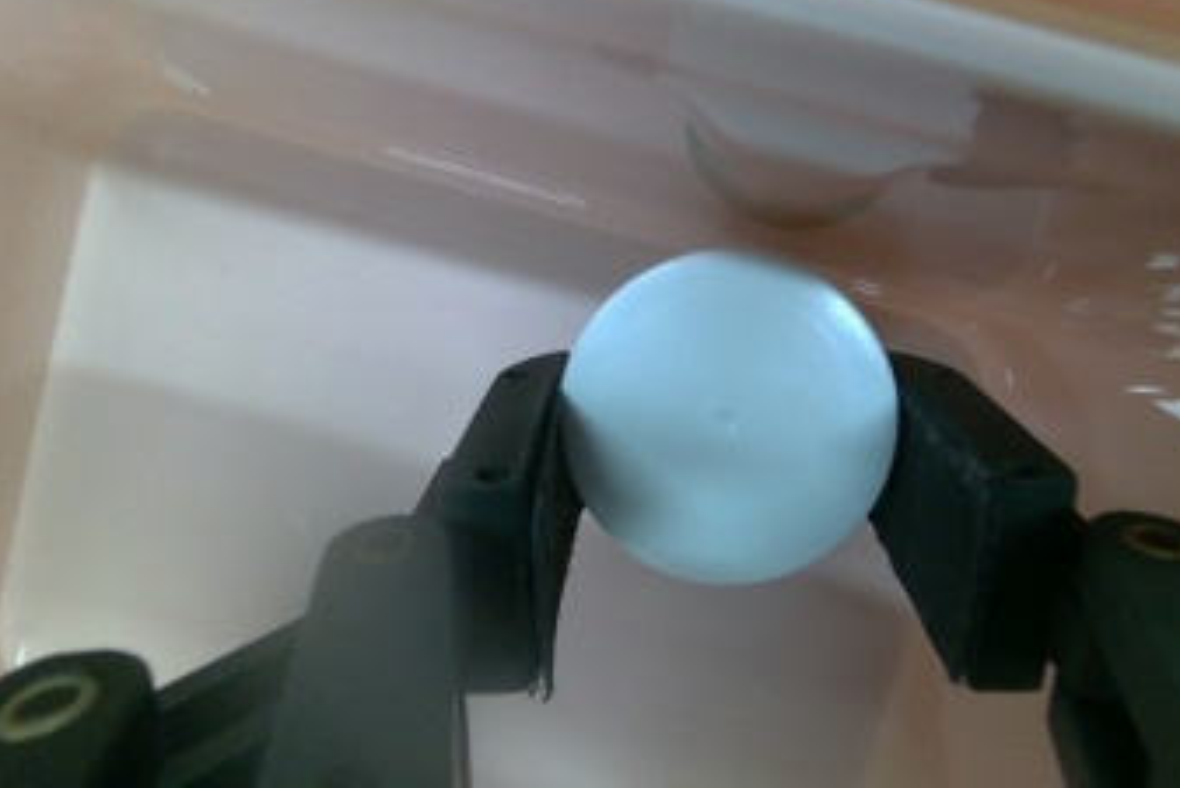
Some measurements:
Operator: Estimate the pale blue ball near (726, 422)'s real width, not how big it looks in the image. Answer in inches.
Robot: 1.6 inches
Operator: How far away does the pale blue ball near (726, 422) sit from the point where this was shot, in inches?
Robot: 3.5 inches
